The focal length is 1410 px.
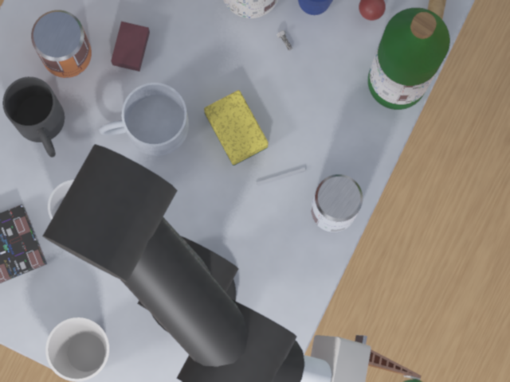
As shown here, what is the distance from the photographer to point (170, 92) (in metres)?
2.021

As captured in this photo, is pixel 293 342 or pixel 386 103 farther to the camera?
pixel 386 103

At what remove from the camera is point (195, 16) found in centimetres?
209.2

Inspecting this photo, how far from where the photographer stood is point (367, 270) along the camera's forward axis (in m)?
2.799

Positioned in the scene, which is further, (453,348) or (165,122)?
(453,348)

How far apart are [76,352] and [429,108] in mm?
1107

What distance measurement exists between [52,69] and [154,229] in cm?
68.6

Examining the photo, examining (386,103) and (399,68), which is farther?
(386,103)

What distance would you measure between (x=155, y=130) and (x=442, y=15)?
0.453m

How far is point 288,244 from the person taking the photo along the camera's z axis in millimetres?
2041

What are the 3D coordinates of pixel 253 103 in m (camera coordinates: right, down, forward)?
(-0.002, -0.128, 2.073)

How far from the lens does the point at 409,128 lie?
206.9cm

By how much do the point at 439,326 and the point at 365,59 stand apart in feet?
2.825

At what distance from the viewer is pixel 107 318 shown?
2.023m

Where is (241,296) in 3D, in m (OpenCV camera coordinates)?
(-0.019, 0.151, 2.029)

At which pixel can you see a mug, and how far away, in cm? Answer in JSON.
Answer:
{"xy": [33, 109], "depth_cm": 206.4}

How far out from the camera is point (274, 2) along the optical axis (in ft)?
6.777

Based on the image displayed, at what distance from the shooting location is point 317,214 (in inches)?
77.29

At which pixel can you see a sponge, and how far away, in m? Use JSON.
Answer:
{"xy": [236, 127], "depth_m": 2.033}
